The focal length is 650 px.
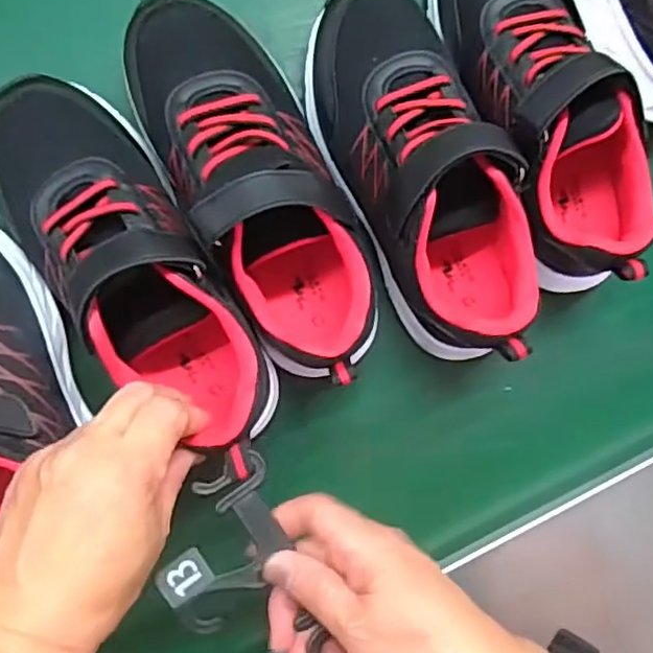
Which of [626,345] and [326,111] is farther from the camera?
[626,345]

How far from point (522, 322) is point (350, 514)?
12.8cm

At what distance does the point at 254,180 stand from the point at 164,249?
5.2cm

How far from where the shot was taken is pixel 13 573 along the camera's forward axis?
0.250 meters

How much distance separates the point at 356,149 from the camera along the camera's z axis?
0.356m

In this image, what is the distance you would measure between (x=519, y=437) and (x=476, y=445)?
0.095 feet

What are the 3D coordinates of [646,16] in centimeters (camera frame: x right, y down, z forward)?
(16.6, -16.1, 34.2)

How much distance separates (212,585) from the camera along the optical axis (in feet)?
0.982

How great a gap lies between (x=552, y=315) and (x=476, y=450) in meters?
0.098

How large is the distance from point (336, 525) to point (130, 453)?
0.099 meters

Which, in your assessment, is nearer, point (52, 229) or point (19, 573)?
point (19, 573)

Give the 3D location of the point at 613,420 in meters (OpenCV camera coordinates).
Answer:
(0.188, 0.061, 0.415)

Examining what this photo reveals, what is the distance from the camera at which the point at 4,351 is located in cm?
32.4

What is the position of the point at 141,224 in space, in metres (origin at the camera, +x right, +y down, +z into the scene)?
(-0.086, -0.048, 0.315)

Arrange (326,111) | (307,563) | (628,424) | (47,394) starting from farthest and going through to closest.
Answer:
(628,424)
(326,111)
(47,394)
(307,563)

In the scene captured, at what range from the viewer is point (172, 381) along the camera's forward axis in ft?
1.186

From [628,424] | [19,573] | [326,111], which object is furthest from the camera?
[628,424]

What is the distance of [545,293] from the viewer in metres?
0.403

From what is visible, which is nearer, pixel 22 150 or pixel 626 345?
pixel 22 150

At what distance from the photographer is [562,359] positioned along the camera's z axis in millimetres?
408

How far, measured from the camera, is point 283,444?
1.258 feet

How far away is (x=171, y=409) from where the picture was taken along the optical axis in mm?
283

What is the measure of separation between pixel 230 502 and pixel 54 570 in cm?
8.7
